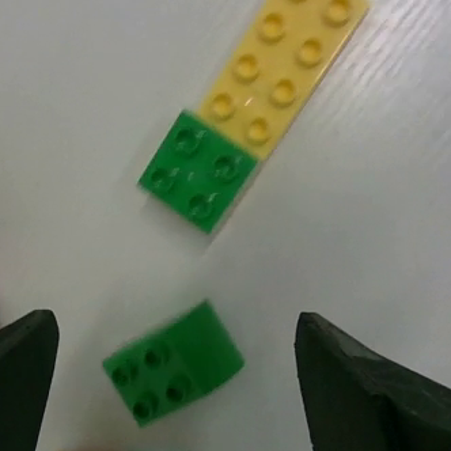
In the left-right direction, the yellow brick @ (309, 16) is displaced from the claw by 1.8 inches right.
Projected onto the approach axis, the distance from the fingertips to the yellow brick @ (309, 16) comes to 4.0 inches.
